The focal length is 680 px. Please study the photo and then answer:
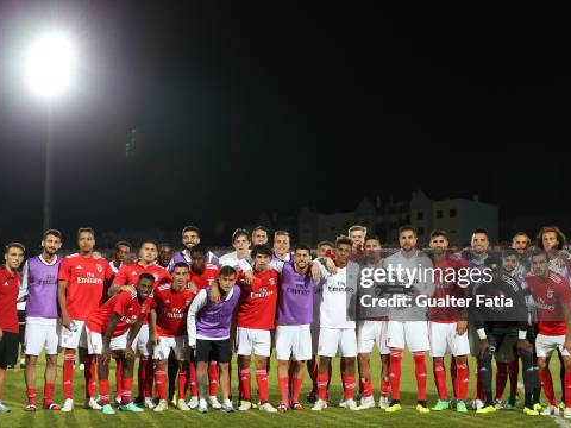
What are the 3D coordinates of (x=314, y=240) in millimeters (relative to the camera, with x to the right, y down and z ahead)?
(3340, 3074, 77900)

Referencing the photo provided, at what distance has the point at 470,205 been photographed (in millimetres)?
68069

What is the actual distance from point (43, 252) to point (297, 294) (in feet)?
11.1

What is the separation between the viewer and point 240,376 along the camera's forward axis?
8.84 metres

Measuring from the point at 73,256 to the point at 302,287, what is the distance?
3.05m

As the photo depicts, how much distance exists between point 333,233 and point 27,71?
5902 cm

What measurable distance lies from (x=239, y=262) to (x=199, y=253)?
60 cm

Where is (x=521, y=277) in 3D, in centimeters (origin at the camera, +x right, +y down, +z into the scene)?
(321, 87, 926)

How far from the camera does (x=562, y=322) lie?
28.5ft

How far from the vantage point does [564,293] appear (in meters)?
8.63

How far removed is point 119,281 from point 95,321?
60cm

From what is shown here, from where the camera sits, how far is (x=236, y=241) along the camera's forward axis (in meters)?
9.92

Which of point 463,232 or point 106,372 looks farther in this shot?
point 463,232

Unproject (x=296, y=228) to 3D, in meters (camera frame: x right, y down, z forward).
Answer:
(1.29, 1.71, 77.70)

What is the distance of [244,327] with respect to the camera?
8856 millimetres

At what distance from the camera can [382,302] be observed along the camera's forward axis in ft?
30.3

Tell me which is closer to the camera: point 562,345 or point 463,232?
point 562,345

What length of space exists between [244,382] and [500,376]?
11.2 ft

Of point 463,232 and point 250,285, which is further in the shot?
point 463,232

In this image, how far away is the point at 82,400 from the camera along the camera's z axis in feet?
31.7

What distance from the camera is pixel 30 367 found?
8485 millimetres
